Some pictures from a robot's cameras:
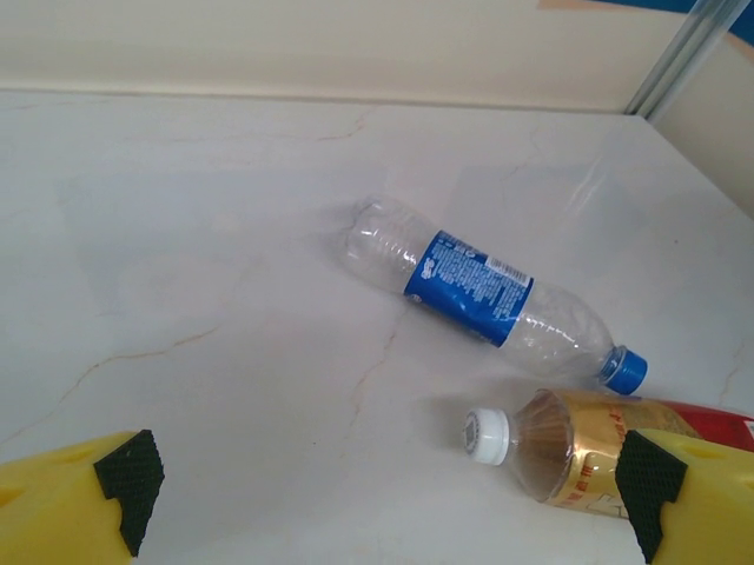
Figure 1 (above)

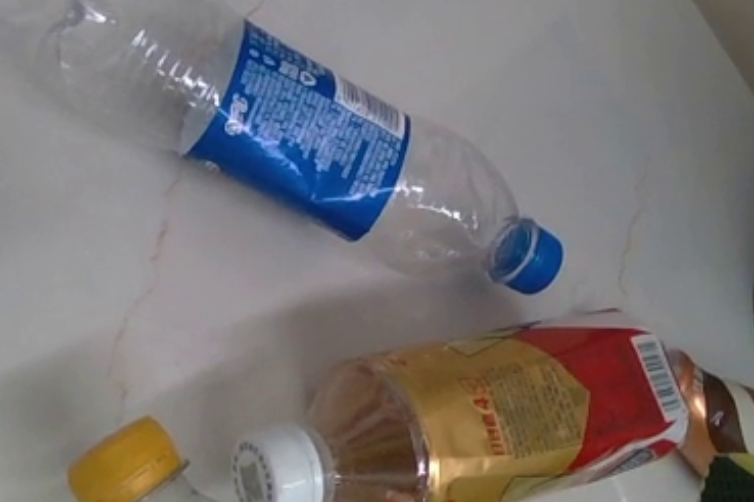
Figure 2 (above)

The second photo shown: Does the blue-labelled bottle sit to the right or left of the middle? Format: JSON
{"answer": "left"}

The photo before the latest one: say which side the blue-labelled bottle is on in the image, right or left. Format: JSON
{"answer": "right"}

